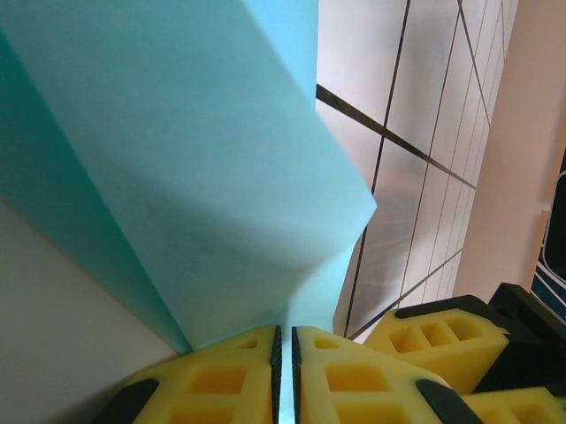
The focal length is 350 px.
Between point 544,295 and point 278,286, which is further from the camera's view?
point 544,295

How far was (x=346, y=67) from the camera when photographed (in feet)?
0.371

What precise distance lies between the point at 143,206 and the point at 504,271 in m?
0.690

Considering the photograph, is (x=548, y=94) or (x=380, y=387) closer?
(x=380, y=387)

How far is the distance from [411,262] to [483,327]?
13.0 centimetres

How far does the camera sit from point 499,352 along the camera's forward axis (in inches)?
4.93

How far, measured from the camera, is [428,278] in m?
0.342

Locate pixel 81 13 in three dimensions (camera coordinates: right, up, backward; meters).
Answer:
(-0.028, 0.028, -0.049)

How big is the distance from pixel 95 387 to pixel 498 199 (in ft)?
2.253

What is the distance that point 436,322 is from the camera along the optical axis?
136 millimetres

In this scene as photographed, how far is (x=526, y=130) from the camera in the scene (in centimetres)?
58.8

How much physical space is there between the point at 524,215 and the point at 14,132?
2.323 feet

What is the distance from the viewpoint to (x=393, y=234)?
0.659 ft

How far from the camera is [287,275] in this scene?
11.1cm

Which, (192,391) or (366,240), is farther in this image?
(366,240)

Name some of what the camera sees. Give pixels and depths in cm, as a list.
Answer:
- paper plane (195, 159): 7.1 cm

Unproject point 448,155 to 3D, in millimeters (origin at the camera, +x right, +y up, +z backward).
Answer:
(144, 51, -300)

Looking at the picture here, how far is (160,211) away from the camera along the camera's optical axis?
0.223ft
